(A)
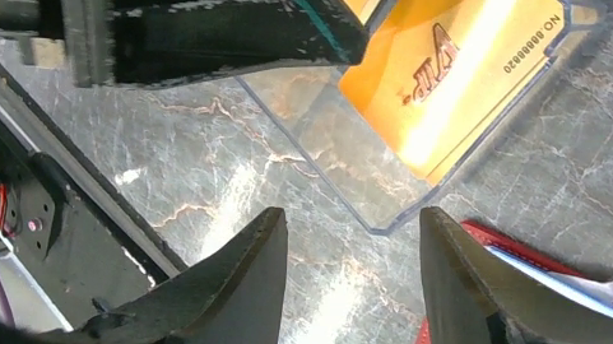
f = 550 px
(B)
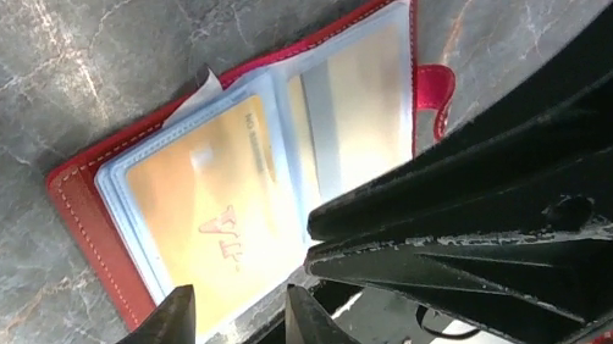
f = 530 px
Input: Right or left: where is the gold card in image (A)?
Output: right
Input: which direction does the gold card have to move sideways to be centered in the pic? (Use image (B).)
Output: right
